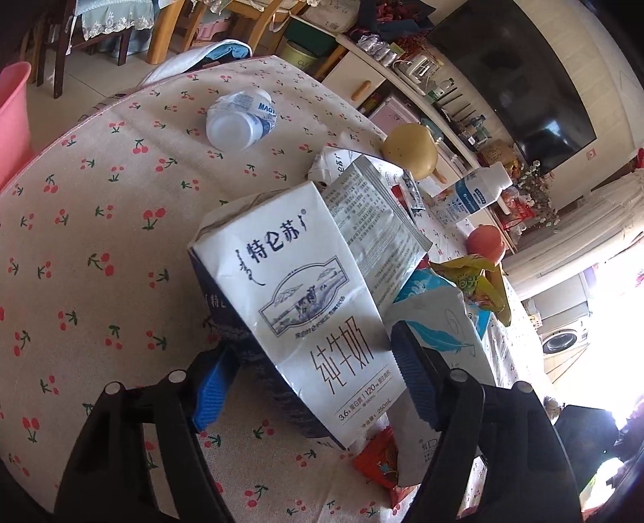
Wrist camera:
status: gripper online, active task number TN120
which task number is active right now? the active task number is TN120.
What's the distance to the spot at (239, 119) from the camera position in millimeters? 151
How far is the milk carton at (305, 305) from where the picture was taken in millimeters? 91
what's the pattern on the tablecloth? it has small red cherries with green stems and leaves scattered over a pale background.
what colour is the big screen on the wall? the screen on the wall is black.
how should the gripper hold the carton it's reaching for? grip its sides gently, don't crush it
